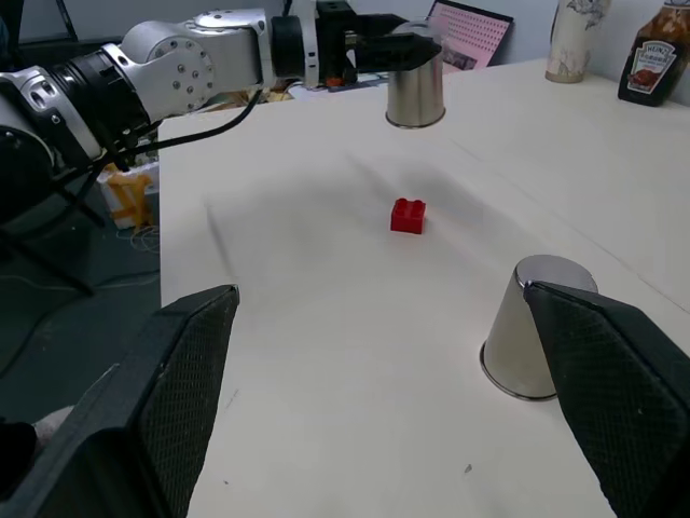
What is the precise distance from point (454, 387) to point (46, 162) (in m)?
0.31

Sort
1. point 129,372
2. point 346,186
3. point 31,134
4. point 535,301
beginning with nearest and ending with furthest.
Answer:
1. point 129,372
2. point 535,301
3. point 31,134
4. point 346,186

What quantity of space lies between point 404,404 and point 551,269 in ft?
0.41

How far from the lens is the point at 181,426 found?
0.07 metres

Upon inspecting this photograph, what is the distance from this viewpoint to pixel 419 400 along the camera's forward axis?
10.97 inches

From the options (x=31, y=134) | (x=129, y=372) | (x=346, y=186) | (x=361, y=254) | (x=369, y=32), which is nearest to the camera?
(x=129, y=372)

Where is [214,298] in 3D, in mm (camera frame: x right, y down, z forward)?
(-26, 8, 88)

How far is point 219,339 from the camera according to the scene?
89 mm

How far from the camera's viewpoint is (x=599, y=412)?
0.246ft

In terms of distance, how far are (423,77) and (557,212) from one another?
20.4 centimetres

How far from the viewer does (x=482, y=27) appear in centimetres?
111.4

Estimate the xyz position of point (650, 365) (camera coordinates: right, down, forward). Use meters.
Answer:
(0.048, 0.016, 0.065)

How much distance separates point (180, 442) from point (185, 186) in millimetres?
484

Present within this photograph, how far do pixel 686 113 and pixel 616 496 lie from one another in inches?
29.78

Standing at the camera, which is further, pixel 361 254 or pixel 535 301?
pixel 361 254

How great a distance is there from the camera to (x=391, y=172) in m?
0.52

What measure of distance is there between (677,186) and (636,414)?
0.53 m

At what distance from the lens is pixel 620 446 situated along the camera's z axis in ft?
0.23

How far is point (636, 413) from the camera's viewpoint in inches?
2.60

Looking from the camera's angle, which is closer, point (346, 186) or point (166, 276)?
point (166, 276)

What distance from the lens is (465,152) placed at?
546mm

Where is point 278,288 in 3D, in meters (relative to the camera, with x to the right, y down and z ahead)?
(-0.052, 0.026, 0.366)

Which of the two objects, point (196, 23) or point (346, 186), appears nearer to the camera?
point (196, 23)
